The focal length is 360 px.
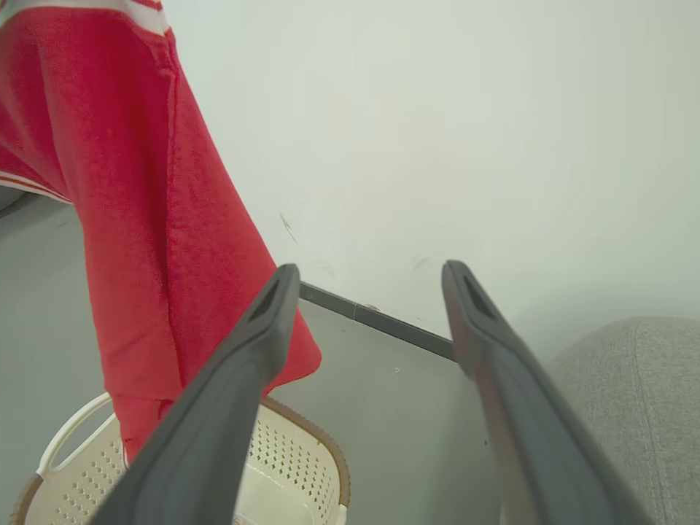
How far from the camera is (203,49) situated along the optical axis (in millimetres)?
524

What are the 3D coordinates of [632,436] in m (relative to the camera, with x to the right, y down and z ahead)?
(0.192, 0.118, 0.239)

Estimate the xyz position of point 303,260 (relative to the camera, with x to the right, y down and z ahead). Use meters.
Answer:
(-0.085, -0.003, 0.680)

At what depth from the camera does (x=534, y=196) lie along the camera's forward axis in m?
0.425

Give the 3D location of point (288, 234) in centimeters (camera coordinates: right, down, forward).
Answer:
(-11.0, -5.1, 66.2)

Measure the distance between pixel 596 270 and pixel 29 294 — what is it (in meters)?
0.991

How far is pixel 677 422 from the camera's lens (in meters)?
0.229

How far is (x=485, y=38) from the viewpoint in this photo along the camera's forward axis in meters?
0.361

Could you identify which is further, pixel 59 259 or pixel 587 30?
pixel 59 259

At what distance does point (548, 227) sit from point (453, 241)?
0.397 feet

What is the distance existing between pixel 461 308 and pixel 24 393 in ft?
2.445

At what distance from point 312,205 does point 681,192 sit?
465 millimetres

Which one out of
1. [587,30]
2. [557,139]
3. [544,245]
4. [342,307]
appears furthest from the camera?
[342,307]

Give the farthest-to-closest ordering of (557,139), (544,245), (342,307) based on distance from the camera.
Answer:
(342,307) > (544,245) > (557,139)

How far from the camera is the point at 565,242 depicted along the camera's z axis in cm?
43.9

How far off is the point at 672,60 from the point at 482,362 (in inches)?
15.69

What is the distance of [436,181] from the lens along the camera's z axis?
0.473 metres

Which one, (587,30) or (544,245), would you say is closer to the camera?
(587,30)

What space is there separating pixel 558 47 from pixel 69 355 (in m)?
0.826

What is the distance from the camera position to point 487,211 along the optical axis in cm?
46.3

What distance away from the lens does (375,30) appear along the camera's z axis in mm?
404

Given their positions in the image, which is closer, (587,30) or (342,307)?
(587,30)

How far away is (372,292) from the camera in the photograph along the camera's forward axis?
64.6 cm
